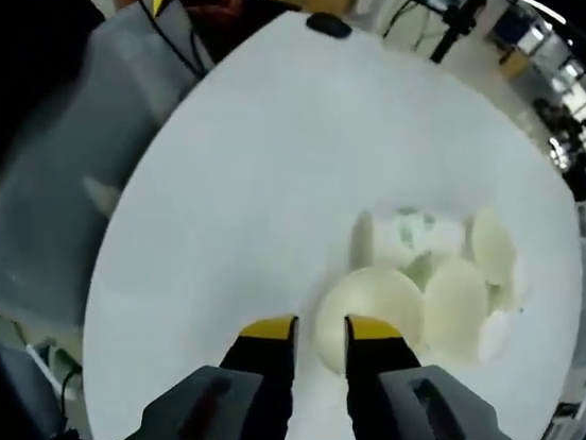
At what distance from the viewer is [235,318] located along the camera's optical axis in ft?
0.61

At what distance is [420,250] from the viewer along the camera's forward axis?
0.16m

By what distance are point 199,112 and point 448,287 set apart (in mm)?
321

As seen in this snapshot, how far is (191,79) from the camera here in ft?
0.88

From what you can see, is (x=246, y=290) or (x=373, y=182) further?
(x=373, y=182)

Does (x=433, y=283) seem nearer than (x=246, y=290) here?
Yes

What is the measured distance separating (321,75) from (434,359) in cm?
36.5

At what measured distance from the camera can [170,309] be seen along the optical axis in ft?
0.59

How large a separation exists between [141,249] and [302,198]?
178 mm

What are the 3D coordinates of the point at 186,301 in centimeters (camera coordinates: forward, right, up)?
(18.6, -10.2, -7.5)

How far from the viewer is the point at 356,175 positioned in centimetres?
23.9

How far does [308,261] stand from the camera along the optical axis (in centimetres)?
20.7

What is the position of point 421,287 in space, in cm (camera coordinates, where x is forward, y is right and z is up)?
(12.7, 8.4, -4.5)

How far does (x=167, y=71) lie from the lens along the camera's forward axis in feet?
0.75

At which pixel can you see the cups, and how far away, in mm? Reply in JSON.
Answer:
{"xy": [434, 277], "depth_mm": 127}

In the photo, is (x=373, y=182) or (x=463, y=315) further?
(x=373, y=182)

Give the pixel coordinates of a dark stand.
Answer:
[462,20]

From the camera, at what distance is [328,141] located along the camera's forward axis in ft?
0.82

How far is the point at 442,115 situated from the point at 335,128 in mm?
216
